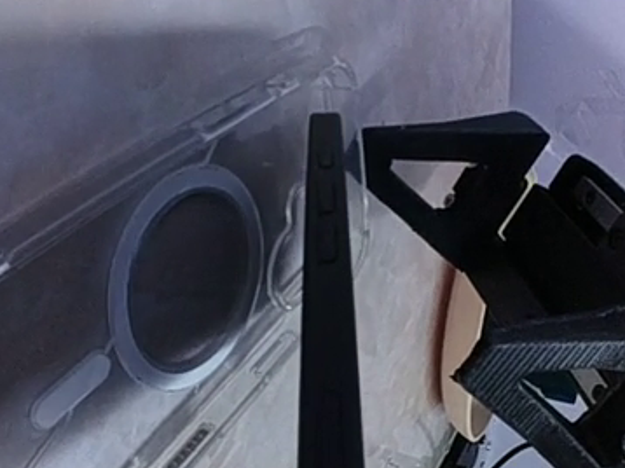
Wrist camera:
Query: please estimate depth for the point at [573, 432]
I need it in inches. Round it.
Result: ~6 inches.
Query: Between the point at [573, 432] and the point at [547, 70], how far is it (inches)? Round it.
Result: ~17 inches.
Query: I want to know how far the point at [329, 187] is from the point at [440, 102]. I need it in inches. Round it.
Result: ~8 inches.
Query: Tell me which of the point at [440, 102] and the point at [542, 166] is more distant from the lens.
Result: The point at [542, 166].
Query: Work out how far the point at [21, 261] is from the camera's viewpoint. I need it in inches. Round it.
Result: ~4 inches.
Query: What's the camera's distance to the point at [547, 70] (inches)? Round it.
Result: ~20 inches.
